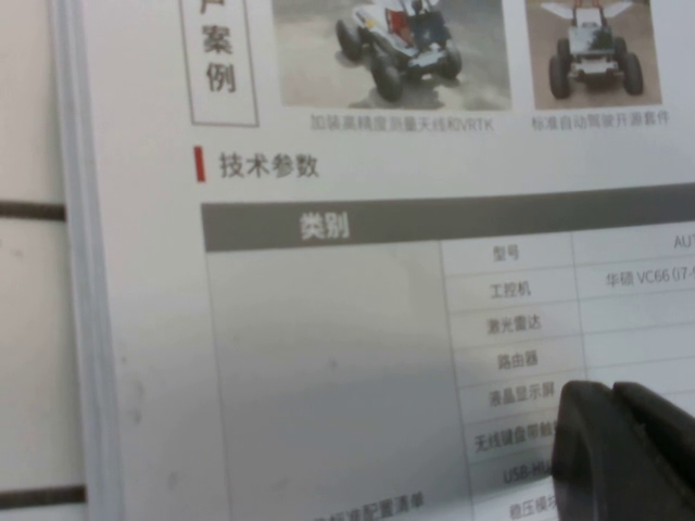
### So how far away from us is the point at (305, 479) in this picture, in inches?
Around 4.7 inches.

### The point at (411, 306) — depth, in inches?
Around 5.1 inches.

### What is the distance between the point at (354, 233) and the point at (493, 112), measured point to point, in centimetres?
Around 4.3 centimetres.

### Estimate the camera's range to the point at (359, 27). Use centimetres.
Around 13.5 centimetres.

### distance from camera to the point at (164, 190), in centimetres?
Around 11.9 centimetres.

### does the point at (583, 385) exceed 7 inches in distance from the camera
No.

